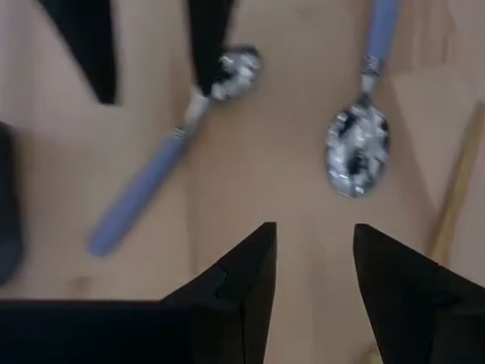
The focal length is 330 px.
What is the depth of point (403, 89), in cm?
19.7
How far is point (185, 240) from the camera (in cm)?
19.7
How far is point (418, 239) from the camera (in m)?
0.176
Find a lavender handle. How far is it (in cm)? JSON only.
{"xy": [118, 220], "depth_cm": 20.2}
